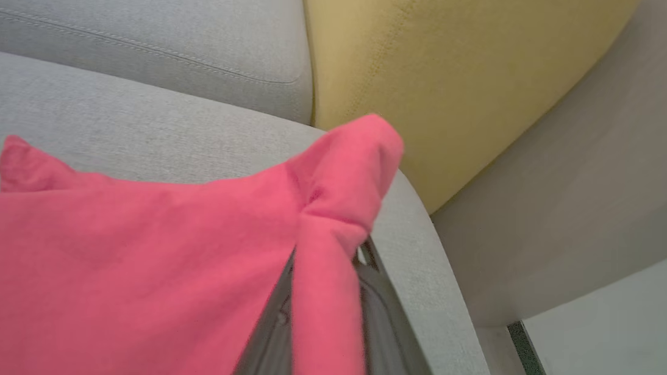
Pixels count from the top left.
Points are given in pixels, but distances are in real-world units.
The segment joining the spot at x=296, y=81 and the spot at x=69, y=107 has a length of 29.4 cm.
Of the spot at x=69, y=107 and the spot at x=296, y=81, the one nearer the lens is the spot at x=69, y=107.
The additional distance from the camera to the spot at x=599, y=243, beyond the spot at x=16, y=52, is 7.4 cm.
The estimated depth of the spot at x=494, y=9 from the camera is 32.5 cm.
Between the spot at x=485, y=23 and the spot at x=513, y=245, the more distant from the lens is the spot at x=513, y=245.
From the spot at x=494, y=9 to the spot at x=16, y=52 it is 52.3 cm.
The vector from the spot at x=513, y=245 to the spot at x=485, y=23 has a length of 33.4 cm.
